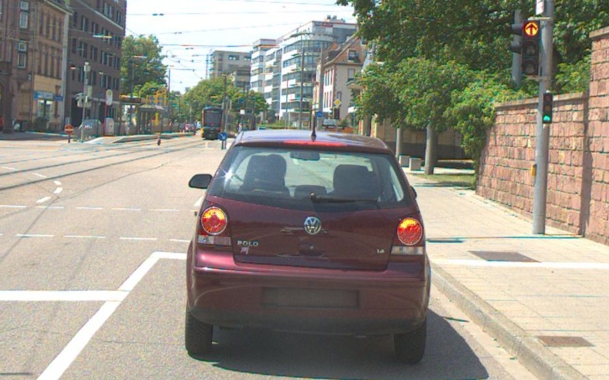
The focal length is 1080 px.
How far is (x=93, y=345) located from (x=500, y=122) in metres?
16.8

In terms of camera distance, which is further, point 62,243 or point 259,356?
point 62,243

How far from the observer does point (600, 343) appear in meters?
7.47

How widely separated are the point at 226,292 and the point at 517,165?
15.3 meters

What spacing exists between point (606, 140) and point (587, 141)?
3.43 feet

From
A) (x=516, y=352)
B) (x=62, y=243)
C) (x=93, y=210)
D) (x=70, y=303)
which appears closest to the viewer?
(x=516, y=352)

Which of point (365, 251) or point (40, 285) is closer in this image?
point (365, 251)

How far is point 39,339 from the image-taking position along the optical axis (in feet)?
24.6

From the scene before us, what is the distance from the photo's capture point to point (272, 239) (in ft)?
22.1

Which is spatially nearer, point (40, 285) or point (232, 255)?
point (232, 255)

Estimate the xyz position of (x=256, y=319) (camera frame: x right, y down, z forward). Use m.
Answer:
(-0.30, 0.77, 6.75)

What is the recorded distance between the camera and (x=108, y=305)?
8.78 metres

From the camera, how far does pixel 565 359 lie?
6.95 meters

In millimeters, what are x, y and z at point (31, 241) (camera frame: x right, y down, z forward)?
(-3369, 599, 13346)

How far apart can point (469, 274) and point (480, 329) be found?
247cm

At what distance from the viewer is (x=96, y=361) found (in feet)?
22.5

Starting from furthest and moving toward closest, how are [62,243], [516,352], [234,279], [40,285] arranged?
[62,243], [40,285], [516,352], [234,279]

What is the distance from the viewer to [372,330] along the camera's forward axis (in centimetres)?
680

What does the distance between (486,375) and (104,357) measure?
96.3 inches

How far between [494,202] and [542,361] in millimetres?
15552

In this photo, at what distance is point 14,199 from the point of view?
20.3 meters

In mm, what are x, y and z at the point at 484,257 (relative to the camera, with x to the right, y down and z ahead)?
(2130, 756, 12822)

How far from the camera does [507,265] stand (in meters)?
12.1
